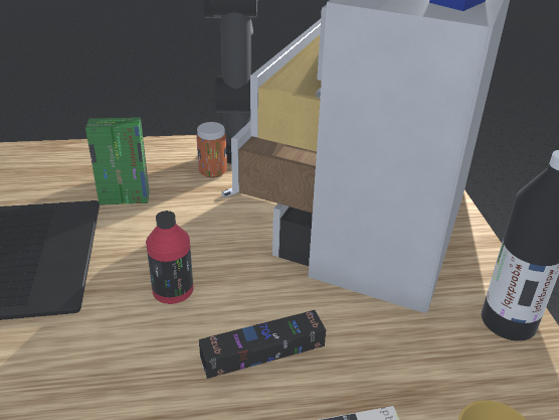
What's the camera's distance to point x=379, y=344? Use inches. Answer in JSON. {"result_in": 35.8}
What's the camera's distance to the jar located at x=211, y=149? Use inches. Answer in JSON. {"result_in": 48.5}
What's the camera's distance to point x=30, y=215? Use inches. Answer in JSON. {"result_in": 44.7}
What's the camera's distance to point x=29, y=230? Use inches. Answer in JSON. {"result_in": 43.2}
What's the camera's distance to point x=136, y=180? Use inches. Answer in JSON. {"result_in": 45.8}
